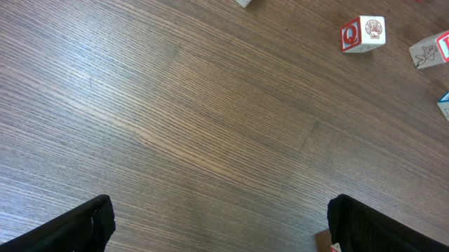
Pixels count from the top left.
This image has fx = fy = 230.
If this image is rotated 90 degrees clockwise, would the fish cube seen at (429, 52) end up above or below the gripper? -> below
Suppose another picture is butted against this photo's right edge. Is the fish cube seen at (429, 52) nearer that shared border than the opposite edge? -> yes
